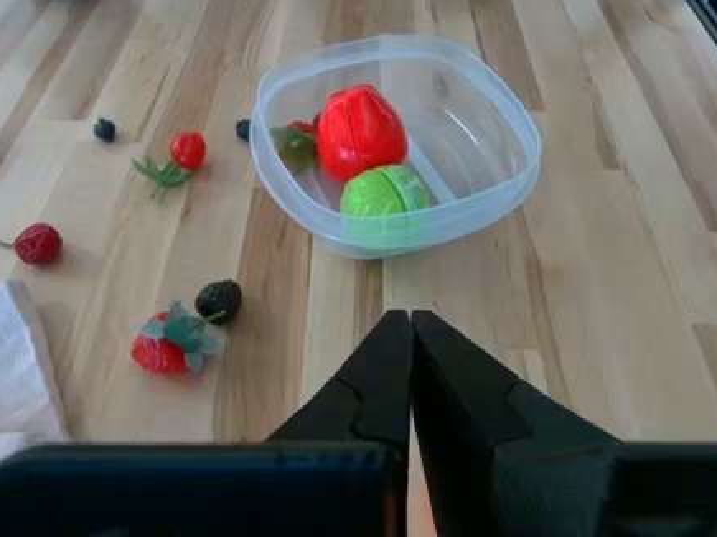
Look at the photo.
- What is the forward (approach-axis) distance from the jaw tips to the red fruit at pixel (x=358, y=130)?
- 23.5 cm.
- The red fruit at pixel (x=358, y=130), left of the hand or right of it?
- Left.
- How much approach distance remains between the fingertips and the green ball at pixel (x=383, y=193)?
- 19.7 cm.
- distance left right from fingers to the green ball at pixel (x=383, y=193)?
- 0.4 cm to the left.
